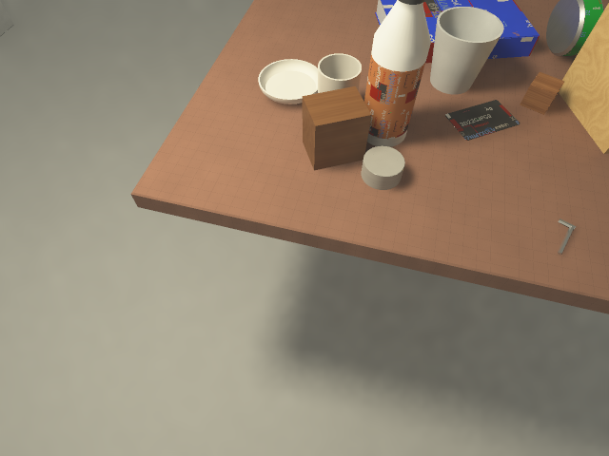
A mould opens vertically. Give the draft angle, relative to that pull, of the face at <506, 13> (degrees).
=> 90 deg.
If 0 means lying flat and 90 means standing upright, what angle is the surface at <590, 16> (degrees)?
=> 45 deg.
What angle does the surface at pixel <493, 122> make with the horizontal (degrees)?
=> 0 deg.
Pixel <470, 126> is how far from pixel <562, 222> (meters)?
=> 0.172 m.
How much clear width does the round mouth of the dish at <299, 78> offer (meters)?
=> 0.087 m.
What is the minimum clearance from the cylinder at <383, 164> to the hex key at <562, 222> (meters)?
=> 0.181 m.
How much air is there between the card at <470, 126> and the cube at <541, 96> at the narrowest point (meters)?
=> 0.023 m.
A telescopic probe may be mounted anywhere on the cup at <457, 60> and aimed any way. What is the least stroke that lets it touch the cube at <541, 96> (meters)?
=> 0.066 m.
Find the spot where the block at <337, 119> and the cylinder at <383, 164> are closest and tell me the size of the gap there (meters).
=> 0.007 m.
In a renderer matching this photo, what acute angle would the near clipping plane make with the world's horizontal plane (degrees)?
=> 34 deg.
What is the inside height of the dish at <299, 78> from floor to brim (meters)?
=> 0.014 m.
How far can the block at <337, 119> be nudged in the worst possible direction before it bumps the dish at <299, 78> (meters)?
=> 0.062 m.
